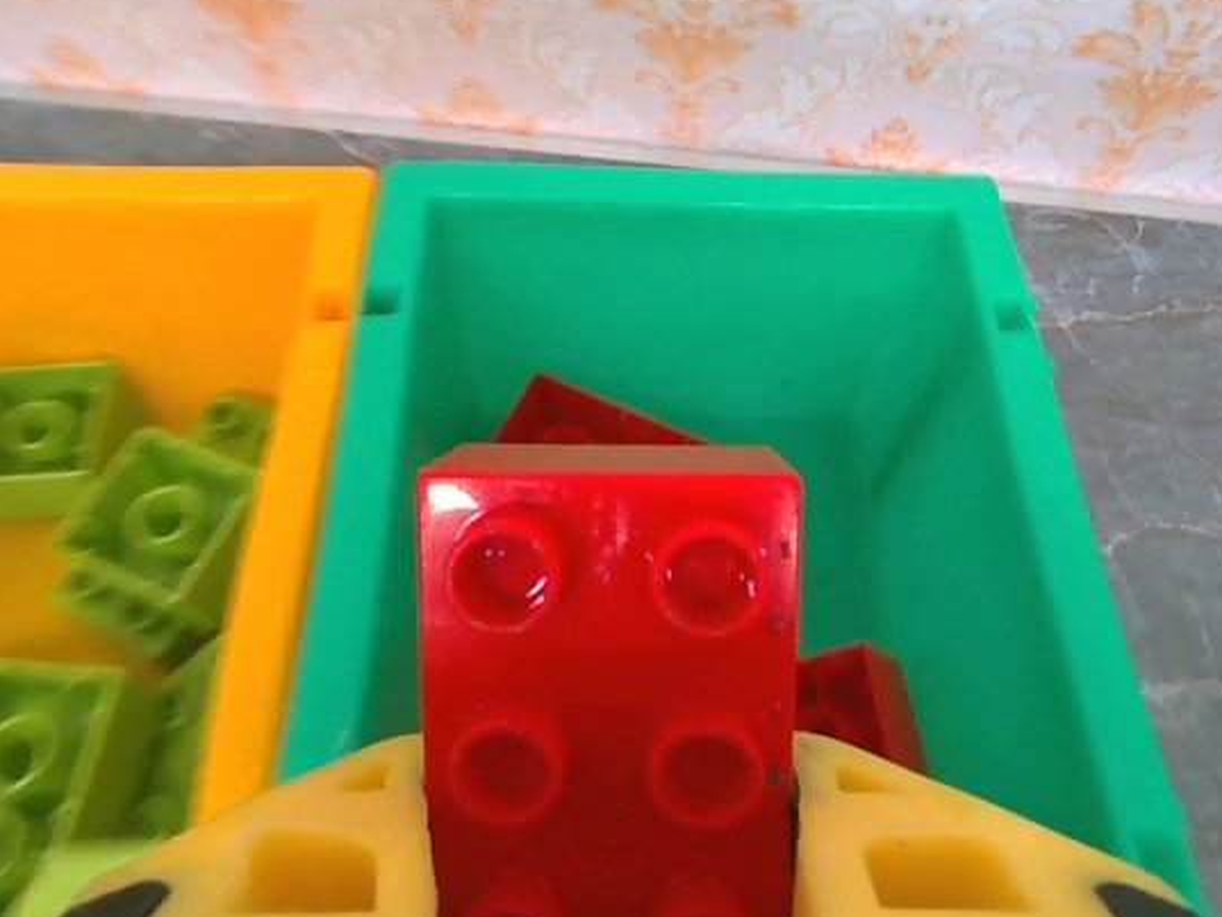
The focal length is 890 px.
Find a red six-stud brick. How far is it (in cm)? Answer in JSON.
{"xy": [611, 686], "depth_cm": 7.2}
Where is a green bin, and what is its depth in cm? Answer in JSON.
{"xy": [674, 276], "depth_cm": 18.3}
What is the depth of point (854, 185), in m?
0.172
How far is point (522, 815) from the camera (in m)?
0.072
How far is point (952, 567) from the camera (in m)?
0.169
